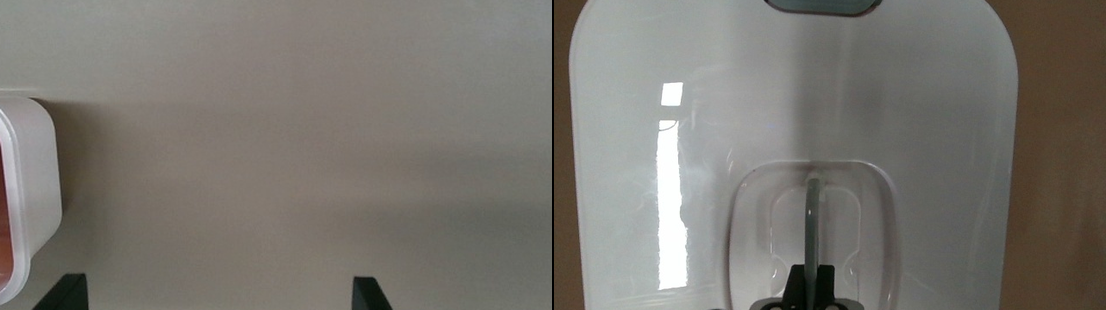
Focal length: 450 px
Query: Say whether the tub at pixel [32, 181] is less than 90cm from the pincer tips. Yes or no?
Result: Yes.
